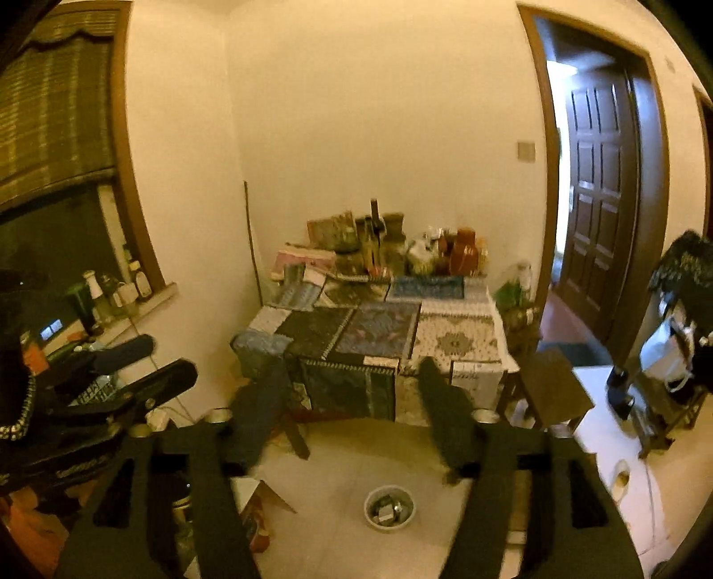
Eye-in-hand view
From where this photo was taken, how far away is the spot at pixel (285, 480)? A rough figure will do.
Answer: The camera is 96 centimetres from the spot at pixel (285, 480).
From where this photo was taken, how far away is the spot at pixel (526, 289)? A rough figure will do.
Answer: The camera is 102 centimetres from the spot at pixel (526, 289).
From where this photo was taken, how far away is the spot at pixel (238, 226)? A rough figure will do.
Answer: The camera is 131 centimetres from the spot at pixel (238, 226).
